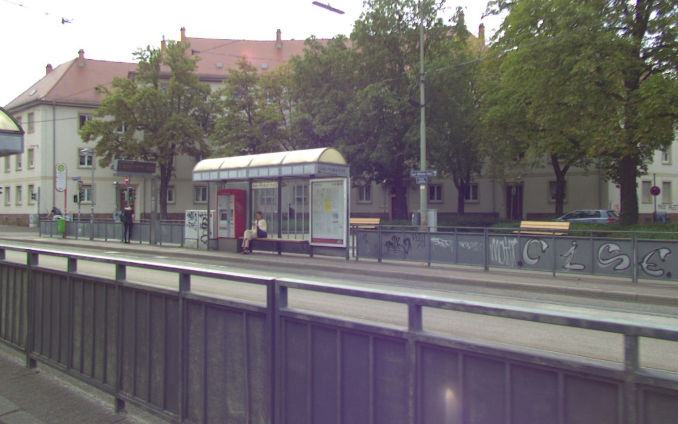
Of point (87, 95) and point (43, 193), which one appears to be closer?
point (43, 193)

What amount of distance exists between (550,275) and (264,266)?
259 inches

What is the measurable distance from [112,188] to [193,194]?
23.0 feet

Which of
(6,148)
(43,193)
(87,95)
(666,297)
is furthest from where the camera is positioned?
(87,95)

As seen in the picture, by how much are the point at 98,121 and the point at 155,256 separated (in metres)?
32.5

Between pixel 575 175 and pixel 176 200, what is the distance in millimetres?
33109

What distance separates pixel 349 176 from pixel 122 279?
6.38 m

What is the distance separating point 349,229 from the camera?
46.3 ft

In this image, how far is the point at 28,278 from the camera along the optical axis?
35.8 ft

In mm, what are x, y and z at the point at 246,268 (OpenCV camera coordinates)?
(-2356, 1381, 12941)

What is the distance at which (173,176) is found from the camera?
42499mm

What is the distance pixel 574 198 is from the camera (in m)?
40.0

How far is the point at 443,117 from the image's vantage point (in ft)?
87.5

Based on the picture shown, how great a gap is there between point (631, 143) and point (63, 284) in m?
19.0

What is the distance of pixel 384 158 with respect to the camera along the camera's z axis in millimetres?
25491

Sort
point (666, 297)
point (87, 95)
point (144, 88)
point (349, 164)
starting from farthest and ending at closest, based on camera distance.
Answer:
point (87, 95) > point (144, 88) > point (349, 164) > point (666, 297)

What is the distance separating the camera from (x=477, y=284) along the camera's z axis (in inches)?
383

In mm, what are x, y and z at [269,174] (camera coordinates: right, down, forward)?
(-1916, -1012, 14037)

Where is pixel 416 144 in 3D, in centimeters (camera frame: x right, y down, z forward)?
(383, -326, 2583)

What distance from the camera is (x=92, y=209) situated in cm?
4320

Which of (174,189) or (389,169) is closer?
(389,169)

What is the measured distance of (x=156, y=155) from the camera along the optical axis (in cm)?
4535

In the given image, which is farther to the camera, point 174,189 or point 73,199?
point 174,189
